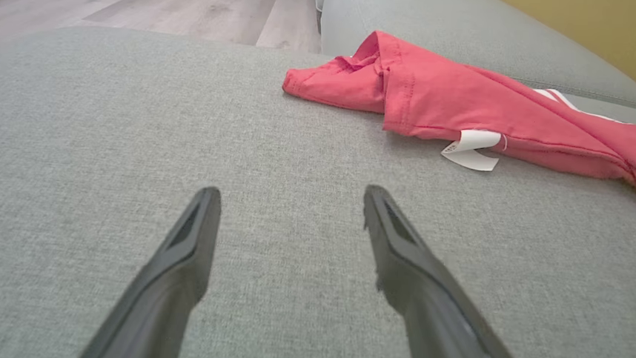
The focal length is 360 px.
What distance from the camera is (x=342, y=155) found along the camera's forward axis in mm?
238

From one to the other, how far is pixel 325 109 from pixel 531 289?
17.8cm

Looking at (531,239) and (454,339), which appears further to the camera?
(531,239)

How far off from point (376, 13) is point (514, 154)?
588 millimetres

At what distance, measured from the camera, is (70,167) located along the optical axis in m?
0.191

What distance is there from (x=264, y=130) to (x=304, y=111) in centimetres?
4.4

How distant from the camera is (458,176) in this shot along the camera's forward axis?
9.48 inches

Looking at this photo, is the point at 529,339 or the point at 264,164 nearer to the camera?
the point at 529,339

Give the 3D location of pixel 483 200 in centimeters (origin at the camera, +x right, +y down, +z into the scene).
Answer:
(10.0, 1.3, 22.7)

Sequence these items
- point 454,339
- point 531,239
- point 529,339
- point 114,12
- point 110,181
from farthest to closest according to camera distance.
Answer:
point 114,12 → point 531,239 → point 110,181 → point 529,339 → point 454,339

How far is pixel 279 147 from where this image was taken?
0.234 m

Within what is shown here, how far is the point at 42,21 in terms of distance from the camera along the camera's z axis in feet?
4.247

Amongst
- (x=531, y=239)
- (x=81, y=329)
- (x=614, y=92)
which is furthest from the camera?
(x=614, y=92)

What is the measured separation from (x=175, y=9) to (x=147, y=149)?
1.803 metres

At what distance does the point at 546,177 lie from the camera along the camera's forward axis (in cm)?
25.8

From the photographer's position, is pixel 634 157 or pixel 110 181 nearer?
pixel 110 181

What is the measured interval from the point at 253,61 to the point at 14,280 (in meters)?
0.273

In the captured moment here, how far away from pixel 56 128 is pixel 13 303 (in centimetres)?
12.4

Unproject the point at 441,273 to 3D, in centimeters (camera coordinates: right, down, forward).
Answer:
(2.5, 2.0, 7.8)

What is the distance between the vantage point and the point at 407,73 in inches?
10.29

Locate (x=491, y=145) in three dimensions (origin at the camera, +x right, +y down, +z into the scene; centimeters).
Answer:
(11.4, -2.2, 24.8)

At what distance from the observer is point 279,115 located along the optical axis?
0.266 metres

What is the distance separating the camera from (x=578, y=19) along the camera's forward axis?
3.108 ft
